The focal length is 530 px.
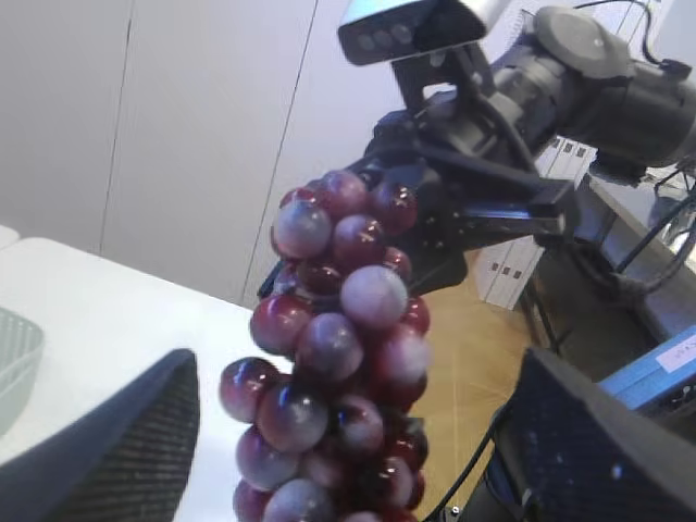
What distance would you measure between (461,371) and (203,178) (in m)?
1.564

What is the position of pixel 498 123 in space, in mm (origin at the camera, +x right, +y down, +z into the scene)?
(67, -54, 239)

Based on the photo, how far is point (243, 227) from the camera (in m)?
1.319

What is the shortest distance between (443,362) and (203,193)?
1.495 meters

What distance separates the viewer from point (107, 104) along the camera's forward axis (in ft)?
4.039

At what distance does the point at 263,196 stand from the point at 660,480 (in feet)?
4.096

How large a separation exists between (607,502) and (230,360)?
24.09 inches

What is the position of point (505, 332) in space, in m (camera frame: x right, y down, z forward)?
(0.824, 0.466, 2.832)

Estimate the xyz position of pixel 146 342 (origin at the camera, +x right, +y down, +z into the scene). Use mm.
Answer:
(-241, 116, 638)

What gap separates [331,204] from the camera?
17.6 cm

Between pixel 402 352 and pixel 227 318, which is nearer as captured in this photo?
pixel 402 352

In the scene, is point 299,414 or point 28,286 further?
point 28,286

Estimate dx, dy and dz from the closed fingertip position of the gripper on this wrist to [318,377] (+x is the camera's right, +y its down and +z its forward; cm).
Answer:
(-1.1, 0.7, 3.2)

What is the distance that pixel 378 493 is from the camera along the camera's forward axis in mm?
152

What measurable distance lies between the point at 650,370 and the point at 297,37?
3.088 feet

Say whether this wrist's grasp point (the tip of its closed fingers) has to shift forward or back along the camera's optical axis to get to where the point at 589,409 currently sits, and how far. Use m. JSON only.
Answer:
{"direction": "back", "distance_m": 0.030}

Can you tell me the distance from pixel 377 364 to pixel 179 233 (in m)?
1.257

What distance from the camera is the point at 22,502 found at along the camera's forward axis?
64mm

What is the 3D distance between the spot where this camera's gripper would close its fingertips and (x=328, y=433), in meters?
0.040

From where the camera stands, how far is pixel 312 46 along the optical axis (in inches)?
45.29

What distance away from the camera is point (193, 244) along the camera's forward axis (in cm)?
134.9

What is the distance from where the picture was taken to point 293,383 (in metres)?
0.155

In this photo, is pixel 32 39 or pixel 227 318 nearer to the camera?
pixel 227 318

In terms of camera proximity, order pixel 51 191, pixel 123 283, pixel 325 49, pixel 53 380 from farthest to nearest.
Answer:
pixel 51 191
pixel 325 49
pixel 123 283
pixel 53 380

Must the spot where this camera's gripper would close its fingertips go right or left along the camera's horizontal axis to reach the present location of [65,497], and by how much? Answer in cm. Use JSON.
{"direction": "left", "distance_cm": 3.7}

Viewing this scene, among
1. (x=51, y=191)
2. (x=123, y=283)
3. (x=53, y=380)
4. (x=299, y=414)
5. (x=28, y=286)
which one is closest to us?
(x=299, y=414)

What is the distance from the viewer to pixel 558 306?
3.063 m
